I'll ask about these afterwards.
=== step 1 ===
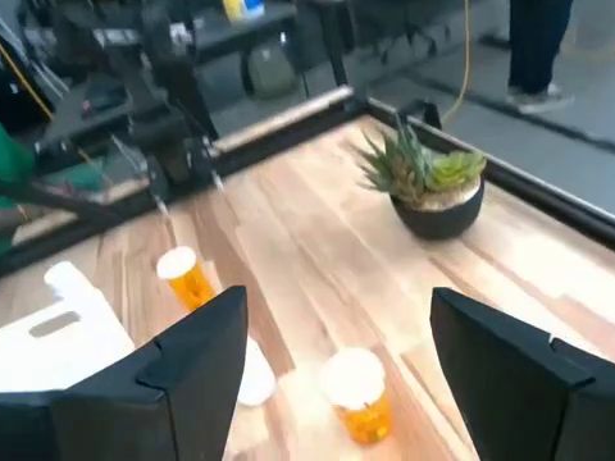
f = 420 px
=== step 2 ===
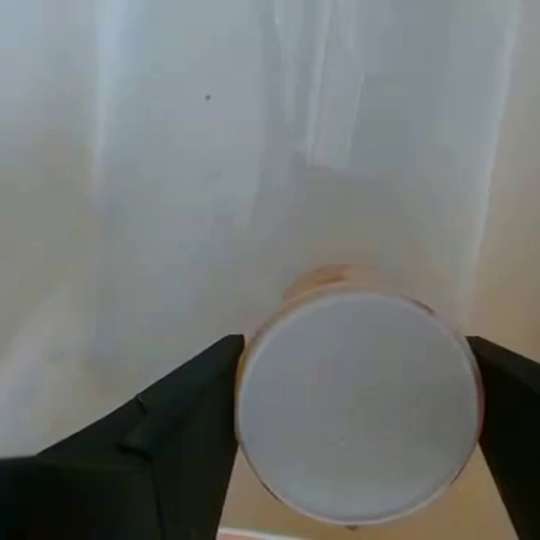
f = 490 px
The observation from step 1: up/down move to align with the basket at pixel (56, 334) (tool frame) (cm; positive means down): 20
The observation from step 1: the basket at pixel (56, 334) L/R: left
